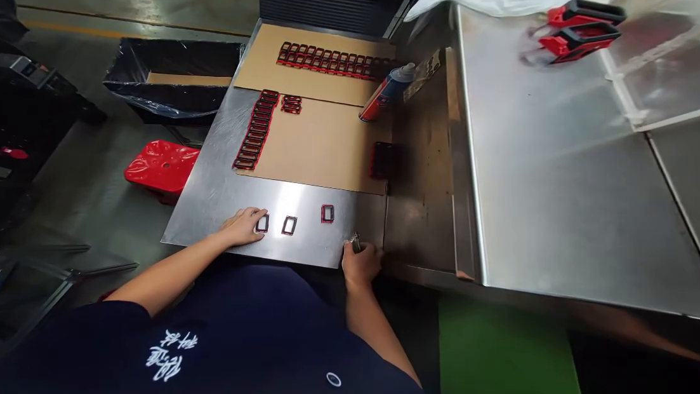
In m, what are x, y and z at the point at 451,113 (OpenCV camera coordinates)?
(0.094, -0.111, 0.249)

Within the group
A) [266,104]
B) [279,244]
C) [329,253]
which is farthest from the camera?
[266,104]

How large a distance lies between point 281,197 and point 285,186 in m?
0.04

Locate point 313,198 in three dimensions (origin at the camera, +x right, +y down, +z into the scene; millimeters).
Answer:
(-98, 7, 565)

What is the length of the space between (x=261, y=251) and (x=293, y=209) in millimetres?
164

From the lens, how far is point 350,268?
1.572ft

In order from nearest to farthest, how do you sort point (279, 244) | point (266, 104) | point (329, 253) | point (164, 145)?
point (279, 244), point (329, 253), point (266, 104), point (164, 145)

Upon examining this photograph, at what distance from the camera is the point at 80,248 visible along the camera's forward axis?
0.80 m

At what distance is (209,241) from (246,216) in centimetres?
11.4

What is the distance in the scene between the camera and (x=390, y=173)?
26.71 inches

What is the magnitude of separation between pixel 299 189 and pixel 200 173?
0.964 ft

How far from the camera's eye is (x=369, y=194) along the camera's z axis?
64.7 cm

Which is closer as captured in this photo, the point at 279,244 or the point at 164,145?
the point at 279,244

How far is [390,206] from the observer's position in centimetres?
65.4

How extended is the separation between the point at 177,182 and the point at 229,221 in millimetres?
585

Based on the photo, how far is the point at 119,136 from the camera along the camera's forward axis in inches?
39.93

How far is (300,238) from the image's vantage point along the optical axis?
1.689 feet

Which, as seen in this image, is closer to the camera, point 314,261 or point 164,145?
point 314,261

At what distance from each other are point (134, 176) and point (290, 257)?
0.87 m

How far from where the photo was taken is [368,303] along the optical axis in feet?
1.37

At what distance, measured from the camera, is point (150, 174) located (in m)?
0.67

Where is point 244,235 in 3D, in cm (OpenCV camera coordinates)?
(-22.4, 11.4, 39.8)
